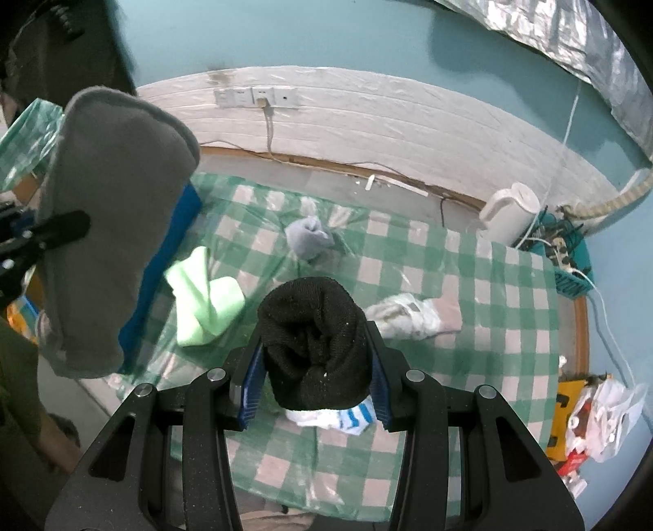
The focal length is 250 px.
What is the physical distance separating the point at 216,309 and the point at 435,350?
0.917 ft

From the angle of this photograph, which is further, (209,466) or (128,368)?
(128,368)

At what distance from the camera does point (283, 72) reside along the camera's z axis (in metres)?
0.62

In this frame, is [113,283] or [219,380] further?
[113,283]

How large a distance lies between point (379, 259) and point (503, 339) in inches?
8.56

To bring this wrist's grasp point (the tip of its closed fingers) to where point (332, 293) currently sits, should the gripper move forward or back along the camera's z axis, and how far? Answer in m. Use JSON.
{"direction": "back", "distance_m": 0.036}

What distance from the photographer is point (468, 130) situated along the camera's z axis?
0.59m

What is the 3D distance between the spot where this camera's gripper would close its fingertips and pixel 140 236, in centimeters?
12.9

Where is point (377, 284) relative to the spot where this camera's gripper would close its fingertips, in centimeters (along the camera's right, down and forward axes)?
(7.9, -1.1, 19.3)

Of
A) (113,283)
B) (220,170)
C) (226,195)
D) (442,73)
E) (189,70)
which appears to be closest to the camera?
(113,283)

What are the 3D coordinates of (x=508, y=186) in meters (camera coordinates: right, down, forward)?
(0.689, -0.280, 0.673)

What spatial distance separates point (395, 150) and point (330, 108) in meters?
0.26

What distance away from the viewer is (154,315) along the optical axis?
0.936 ft

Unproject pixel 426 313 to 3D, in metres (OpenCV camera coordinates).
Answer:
(0.126, 0.056, 0.265)

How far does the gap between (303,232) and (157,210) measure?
0.580ft

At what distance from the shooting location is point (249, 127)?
34.08 inches

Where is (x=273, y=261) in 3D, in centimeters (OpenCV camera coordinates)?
(-5.7, -0.4, 33.5)

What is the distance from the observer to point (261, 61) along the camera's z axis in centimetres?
59.9

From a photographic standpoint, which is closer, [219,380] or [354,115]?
[219,380]

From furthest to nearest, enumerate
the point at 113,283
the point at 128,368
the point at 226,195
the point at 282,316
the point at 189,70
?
the point at 189,70 → the point at 226,195 → the point at 128,368 → the point at 113,283 → the point at 282,316

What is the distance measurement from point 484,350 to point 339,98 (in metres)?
0.76

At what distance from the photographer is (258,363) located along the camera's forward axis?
0.08 m

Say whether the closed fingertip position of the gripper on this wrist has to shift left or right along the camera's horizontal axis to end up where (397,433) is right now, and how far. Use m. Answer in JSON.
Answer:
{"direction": "right", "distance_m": 0.092}

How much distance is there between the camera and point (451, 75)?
46.3cm

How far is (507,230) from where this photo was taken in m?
0.62

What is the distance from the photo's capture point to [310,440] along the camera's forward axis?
22.8 cm
